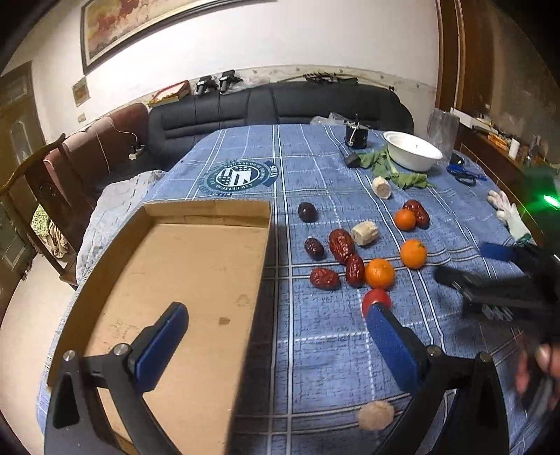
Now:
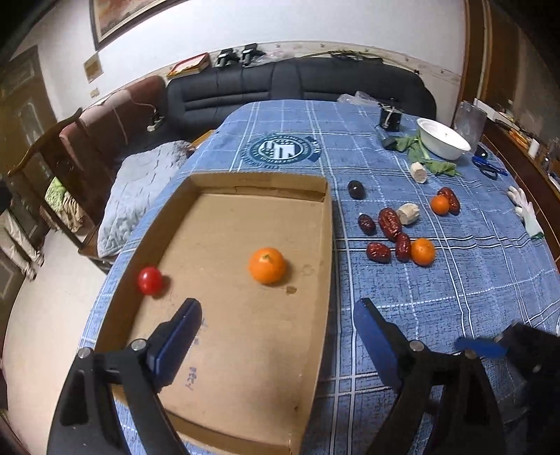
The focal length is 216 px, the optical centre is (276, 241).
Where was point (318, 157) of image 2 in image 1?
[274, 181]
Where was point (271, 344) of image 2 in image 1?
[200, 376]
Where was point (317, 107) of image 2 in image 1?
[282, 131]
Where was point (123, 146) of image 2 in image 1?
[105, 174]
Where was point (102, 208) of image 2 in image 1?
[81, 235]
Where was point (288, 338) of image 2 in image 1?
[218, 370]
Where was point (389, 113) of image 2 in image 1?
[353, 129]
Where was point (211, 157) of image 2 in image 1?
[171, 186]
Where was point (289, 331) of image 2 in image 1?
[218, 363]
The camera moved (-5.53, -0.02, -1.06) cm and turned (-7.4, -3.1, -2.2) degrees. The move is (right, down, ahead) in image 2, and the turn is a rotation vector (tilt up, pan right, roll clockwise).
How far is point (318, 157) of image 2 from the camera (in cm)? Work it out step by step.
In image 1: (274, 181)
Lens distortion: too large to triangulate
Depth ≈ 35.9 cm
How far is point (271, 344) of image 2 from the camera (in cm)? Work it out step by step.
In image 1: (200, 376)
Lens distortion: too large to triangulate
Depth ≈ 17.6 cm
